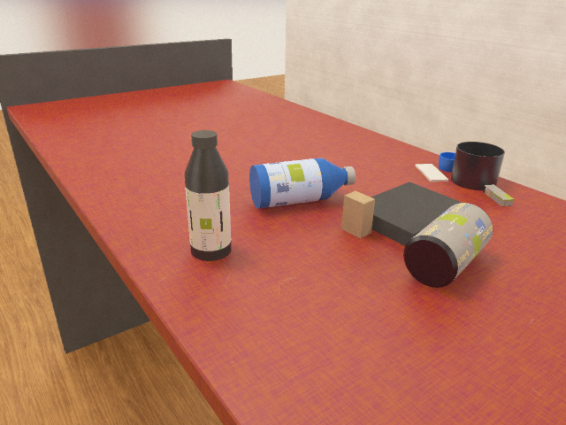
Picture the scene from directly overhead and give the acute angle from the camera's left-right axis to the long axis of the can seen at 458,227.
Approx. 50 deg.
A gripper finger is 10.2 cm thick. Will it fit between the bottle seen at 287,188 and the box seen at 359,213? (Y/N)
N.
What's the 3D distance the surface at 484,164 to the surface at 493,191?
Approx. 4.8 cm.
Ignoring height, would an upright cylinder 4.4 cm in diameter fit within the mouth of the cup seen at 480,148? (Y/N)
Y.
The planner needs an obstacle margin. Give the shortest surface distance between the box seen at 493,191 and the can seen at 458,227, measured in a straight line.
Approx. 16.1 cm.
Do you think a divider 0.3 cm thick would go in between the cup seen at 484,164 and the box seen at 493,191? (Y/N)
Y.
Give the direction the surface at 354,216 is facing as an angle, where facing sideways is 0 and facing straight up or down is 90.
Approx. 0 deg.
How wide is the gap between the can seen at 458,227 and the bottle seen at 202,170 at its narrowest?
Approx. 21.8 cm.
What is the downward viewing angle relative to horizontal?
Approx. 27 deg.
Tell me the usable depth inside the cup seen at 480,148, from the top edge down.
Approx. 5.9 cm.
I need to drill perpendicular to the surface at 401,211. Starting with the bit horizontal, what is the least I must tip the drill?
Approx. 90 deg.
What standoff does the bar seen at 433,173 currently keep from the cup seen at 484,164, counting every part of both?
Approx. 0.7 cm.
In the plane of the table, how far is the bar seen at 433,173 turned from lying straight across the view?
Approx. 83 deg.
